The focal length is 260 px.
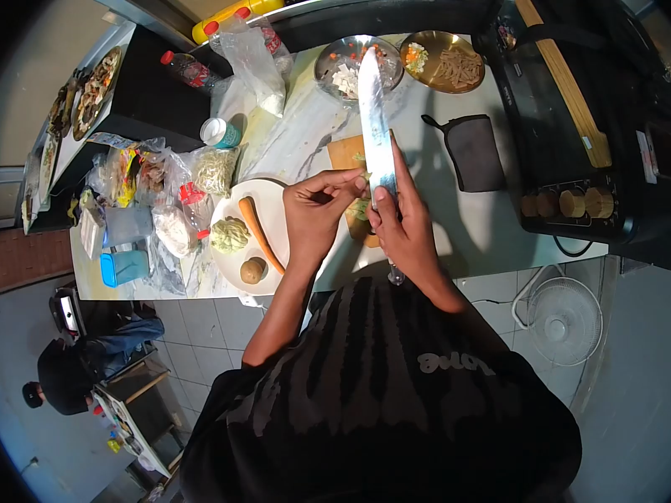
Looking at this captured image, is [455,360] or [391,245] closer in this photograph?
[455,360]

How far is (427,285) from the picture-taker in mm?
293

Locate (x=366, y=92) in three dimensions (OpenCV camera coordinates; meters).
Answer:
(0.029, -0.162, 0.225)

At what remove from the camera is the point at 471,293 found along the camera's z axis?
1342 millimetres

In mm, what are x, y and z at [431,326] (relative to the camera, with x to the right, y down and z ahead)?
(124, 97, 309)

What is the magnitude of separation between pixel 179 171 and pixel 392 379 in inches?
25.24

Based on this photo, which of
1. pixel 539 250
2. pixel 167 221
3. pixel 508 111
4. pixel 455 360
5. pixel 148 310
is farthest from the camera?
pixel 148 310

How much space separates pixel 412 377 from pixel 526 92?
0.629 metres

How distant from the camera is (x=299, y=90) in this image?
514 mm

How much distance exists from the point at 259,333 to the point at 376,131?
0.315 metres

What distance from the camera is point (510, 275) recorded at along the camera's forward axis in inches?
50.89

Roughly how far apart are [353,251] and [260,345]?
26.5 cm

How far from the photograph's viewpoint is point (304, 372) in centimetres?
24.2

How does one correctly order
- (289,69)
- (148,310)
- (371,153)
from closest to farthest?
(371,153) → (289,69) → (148,310)

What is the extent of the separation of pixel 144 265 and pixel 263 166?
1.759 feet

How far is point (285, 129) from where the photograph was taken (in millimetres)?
531

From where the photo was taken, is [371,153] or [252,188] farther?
[252,188]

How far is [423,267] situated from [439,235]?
0.241 metres

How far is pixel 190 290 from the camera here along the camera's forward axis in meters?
0.642

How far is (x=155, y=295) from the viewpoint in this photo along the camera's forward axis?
2.251 ft

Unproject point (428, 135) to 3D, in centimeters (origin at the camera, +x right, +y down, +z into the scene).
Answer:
(19.0, -24.4, 47.3)

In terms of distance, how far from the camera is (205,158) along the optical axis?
20.35 inches

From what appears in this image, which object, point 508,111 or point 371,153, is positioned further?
point 508,111
